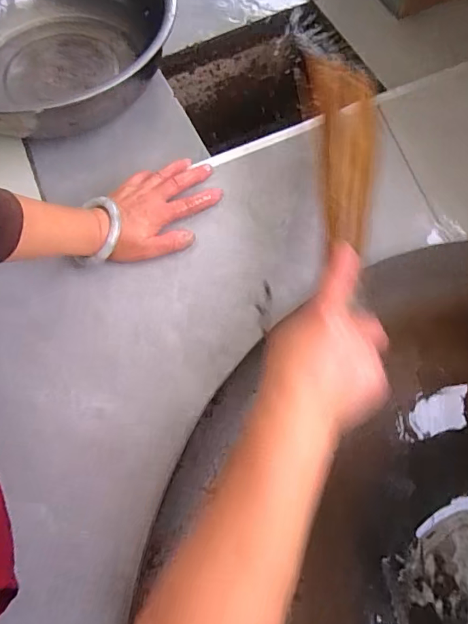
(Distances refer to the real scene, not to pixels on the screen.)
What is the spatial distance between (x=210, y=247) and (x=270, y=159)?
13.8 centimetres

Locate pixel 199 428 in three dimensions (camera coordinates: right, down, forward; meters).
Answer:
(-0.032, 0.104, 0.437)

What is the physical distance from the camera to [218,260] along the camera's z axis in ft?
1.640

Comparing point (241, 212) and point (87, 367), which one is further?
point (241, 212)

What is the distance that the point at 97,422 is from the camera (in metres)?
0.458

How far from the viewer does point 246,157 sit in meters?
0.545

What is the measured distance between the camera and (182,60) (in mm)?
713

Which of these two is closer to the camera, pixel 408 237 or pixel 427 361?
pixel 408 237

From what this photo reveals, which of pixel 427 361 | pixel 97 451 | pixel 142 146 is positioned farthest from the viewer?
pixel 142 146

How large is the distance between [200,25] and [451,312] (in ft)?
1.927

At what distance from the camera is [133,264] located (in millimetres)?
512

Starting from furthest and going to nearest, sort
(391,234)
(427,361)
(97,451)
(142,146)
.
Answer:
1. (142,146)
2. (427,361)
3. (391,234)
4. (97,451)

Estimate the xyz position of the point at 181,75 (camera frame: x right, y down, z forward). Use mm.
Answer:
(-91, -411, 743)

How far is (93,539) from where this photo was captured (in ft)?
1.395

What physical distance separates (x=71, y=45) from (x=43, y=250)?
17.69 inches

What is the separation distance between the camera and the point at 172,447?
0.438m

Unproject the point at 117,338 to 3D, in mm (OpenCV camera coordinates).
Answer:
(-120, 24, 480)

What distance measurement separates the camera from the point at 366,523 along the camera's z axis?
591 millimetres

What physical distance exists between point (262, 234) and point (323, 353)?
216 mm

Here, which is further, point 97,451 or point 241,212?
point 241,212

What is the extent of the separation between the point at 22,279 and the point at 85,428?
7.16 inches

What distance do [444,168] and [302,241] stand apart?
0.928 feet

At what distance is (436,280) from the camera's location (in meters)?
0.513
